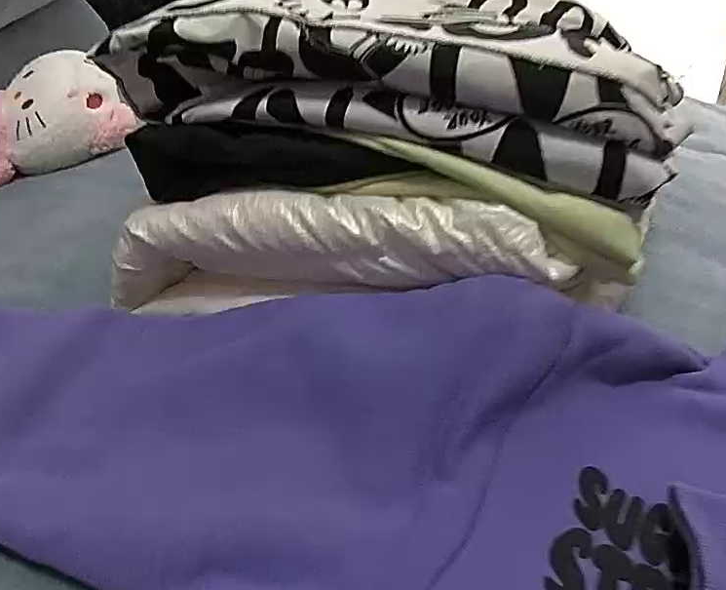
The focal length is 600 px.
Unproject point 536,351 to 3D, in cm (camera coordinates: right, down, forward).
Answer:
(7.0, 2.1, 23.7)

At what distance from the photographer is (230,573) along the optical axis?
173mm

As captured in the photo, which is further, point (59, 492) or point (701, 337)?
point (701, 337)

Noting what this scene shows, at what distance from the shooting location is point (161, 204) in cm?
31.2

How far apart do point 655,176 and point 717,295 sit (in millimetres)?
180

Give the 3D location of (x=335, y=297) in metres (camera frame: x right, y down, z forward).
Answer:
(-0.013, 0.001, 0.281)

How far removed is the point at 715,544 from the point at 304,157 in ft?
0.780

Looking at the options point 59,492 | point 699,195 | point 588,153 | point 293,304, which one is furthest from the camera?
point 699,195

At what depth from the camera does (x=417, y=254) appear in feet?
0.884

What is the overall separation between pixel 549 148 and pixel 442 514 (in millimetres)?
158

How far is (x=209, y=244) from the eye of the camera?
0.297 meters

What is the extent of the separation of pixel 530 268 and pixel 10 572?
248mm

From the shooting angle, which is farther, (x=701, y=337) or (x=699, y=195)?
(x=699, y=195)

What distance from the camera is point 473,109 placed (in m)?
0.254

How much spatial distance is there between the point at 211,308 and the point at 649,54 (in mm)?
1054

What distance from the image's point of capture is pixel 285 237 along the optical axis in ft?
0.930

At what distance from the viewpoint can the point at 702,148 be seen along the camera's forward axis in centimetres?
66.3

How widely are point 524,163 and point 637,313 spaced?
0.485 ft

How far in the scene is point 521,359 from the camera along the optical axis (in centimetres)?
23.5

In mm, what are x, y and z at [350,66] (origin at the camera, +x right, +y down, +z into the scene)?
(-6, -103, 254)

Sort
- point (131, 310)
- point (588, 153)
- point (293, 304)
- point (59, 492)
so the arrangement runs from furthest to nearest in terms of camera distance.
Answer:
1. point (131, 310)
2. point (293, 304)
3. point (588, 153)
4. point (59, 492)

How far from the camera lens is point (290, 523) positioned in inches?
7.66

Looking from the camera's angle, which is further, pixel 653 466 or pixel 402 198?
pixel 402 198
